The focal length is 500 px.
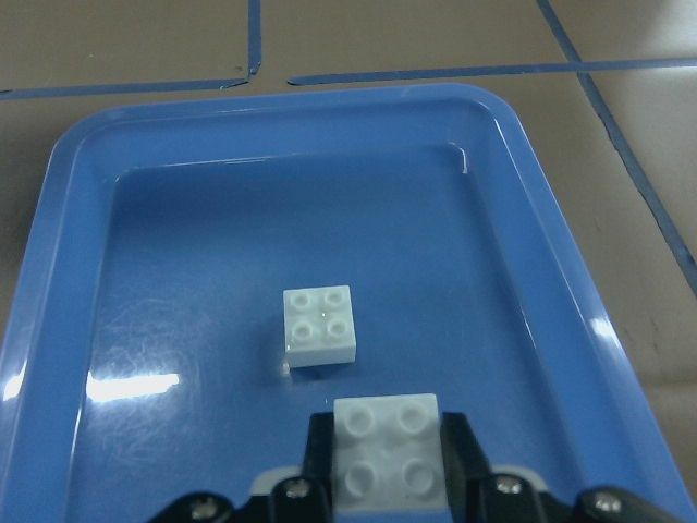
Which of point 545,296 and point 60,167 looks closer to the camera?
point 545,296

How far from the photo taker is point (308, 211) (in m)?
0.293

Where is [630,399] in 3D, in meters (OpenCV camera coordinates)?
(0.111, 0.057, 0.203)

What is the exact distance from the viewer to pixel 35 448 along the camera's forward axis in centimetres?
20.5

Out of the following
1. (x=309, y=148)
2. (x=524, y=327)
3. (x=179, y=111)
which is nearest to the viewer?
(x=524, y=327)

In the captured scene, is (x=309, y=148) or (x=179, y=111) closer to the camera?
(x=179, y=111)

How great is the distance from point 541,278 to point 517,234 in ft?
0.100

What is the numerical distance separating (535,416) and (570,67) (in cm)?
27.2

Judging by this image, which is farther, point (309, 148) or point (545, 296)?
point (309, 148)

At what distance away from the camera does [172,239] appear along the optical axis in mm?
281

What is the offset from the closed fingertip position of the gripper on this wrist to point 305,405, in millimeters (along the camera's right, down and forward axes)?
(-34, 8, 71)

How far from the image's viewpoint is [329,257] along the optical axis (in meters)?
0.276

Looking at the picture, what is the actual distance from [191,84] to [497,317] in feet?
0.865

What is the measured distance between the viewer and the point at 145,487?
21.0cm

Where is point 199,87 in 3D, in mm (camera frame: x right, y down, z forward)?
(-110, -120, 355)

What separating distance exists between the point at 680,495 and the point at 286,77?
0.329 meters

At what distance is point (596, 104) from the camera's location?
353 millimetres

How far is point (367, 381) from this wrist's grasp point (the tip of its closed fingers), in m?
0.078

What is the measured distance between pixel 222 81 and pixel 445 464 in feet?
1.034

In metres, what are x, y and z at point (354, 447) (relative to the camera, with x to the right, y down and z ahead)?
(0.000, 0.055, 0.147)

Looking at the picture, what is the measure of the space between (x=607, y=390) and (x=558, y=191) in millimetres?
140

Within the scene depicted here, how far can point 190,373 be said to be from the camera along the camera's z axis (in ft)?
0.782

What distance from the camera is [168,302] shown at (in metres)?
0.259

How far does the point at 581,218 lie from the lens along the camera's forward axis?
29.6 cm

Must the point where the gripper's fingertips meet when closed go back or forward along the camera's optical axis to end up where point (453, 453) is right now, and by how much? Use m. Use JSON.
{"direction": "back", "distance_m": 0.033}

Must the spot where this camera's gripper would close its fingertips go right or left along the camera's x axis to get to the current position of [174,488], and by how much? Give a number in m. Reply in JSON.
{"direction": "left", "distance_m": 0.086}

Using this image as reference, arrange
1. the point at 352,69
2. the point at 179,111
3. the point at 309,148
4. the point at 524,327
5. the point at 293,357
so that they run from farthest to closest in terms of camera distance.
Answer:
the point at 352,69 > the point at 309,148 > the point at 179,111 > the point at 524,327 > the point at 293,357
